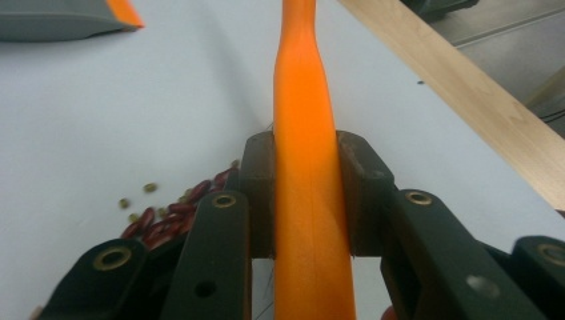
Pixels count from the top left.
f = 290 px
pixel <305, 243> observed depth = 0.081 m
nearer the camera, pixel <343, 232> or pixel <204, 70> = pixel <343, 232>
nearest pick (pixel <255, 143>, pixel <81, 40>) = pixel <255, 143>
